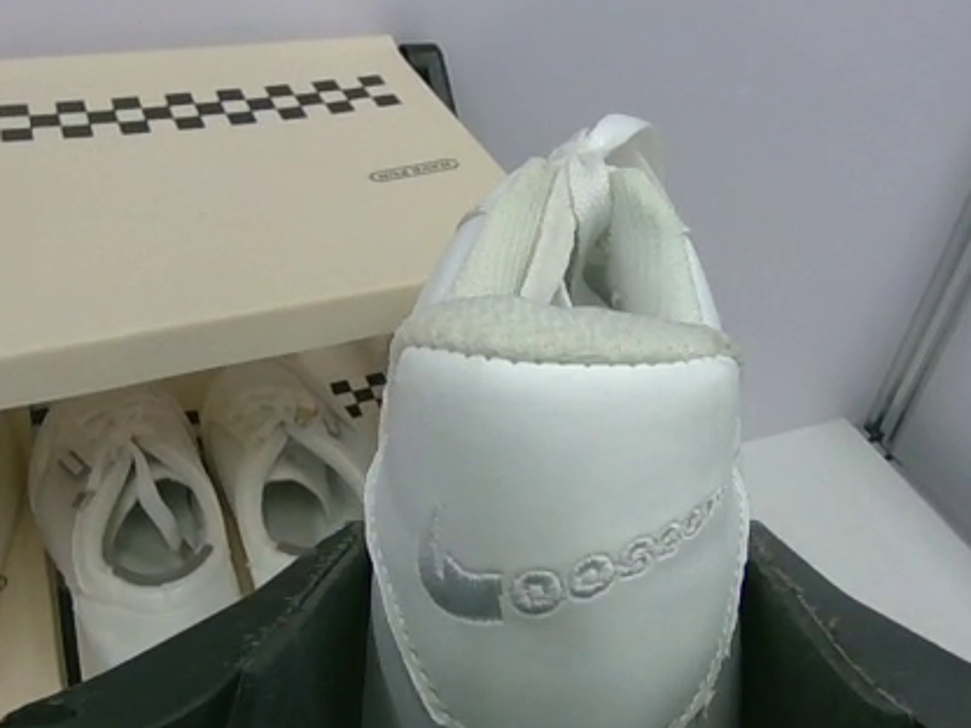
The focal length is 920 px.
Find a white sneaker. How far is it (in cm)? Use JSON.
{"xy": [127, 509], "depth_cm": 42.5}
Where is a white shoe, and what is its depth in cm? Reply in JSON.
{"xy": [288, 460], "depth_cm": 45.9}
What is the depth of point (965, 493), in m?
0.96
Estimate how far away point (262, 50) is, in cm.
49.4
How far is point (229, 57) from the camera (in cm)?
48.2
